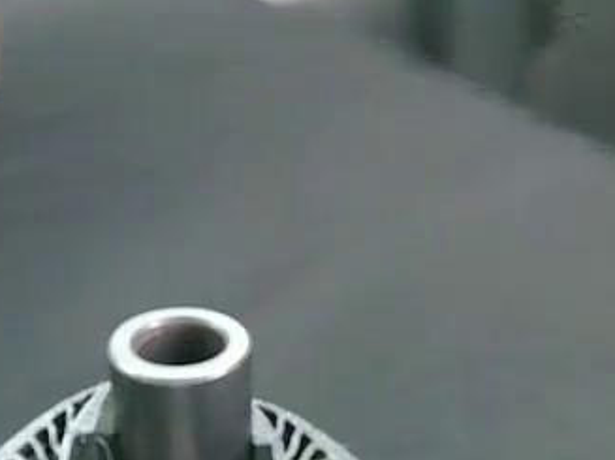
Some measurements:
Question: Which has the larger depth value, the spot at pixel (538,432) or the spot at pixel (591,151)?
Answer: spot at pixel (591,151)

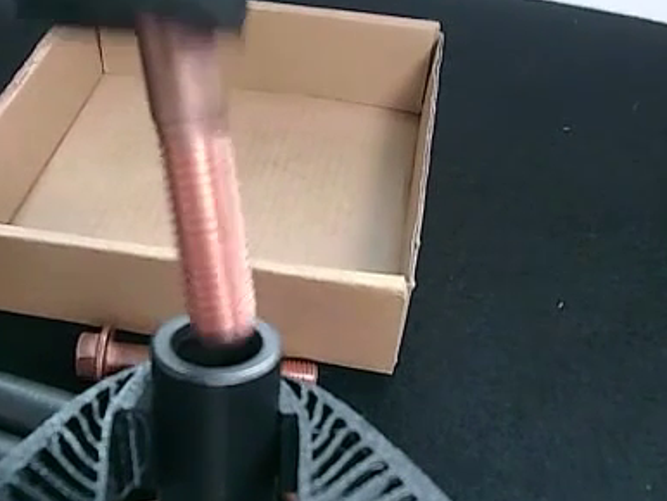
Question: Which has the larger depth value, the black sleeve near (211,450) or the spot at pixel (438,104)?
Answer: spot at pixel (438,104)

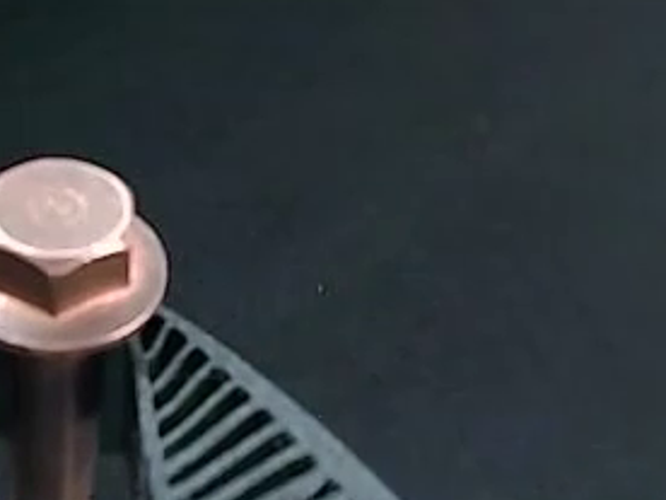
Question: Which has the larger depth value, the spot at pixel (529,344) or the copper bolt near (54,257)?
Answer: spot at pixel (529,344)

